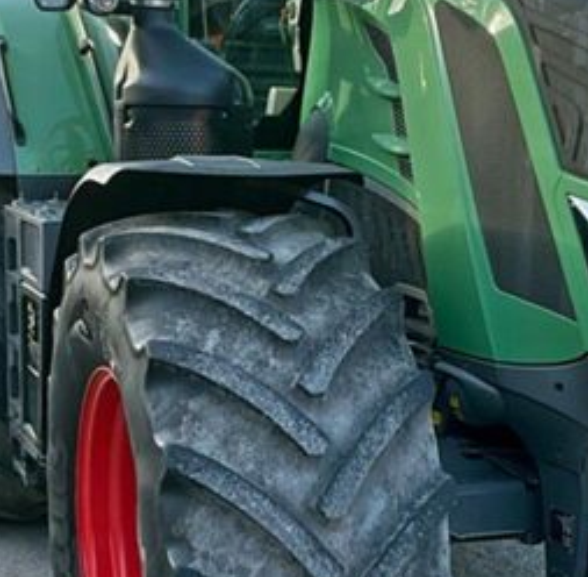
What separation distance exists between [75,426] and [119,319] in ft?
1.52

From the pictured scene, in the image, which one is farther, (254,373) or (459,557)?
(459,557)

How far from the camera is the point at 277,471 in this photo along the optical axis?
2.13 metres

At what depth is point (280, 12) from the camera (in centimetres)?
336

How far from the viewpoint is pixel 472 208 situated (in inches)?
103

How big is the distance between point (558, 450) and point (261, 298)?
26.2 inches

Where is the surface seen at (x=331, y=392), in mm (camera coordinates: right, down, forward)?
(62, 170, 2200)

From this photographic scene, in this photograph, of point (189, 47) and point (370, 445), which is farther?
point (189, 47)

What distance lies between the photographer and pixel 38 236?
3.43 meters

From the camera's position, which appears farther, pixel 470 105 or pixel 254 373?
pixel 470 105

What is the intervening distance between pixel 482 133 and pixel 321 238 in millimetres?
395

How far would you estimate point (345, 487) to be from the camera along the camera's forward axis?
6.95 feet

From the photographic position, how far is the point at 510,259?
8.41ft

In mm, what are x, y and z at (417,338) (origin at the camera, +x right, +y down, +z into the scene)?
(269, 109, 2899)

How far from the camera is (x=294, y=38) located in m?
3.26

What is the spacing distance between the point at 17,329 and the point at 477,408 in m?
1.58

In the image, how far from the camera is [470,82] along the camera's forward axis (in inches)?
102

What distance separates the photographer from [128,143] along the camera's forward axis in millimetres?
3168

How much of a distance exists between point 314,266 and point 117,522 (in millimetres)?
825

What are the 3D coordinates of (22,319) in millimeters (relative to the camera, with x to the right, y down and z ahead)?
(-738, 84, 3687)

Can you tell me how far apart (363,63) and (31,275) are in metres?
1.12

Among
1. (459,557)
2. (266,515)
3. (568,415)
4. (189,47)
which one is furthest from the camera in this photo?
(459,557)

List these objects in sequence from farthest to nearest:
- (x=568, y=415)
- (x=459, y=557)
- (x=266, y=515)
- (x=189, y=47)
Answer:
(x=459, y=557)
(x=189, y=47)
(x=568, y=415)
(x=266, y=515)
